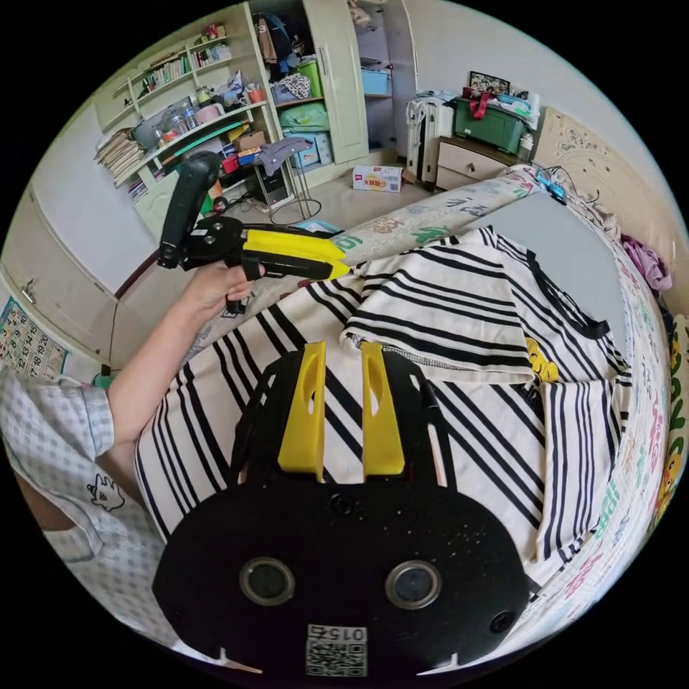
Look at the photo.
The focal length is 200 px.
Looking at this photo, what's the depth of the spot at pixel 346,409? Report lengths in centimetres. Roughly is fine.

around 23cm

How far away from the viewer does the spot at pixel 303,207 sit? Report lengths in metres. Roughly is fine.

around 1.64m

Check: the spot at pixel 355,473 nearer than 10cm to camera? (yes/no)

no

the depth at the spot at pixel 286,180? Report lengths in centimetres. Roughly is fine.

around 158cm

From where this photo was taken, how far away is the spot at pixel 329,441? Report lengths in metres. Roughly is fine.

around 0.21m

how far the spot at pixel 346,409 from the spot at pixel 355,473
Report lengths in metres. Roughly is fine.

around 0.07m

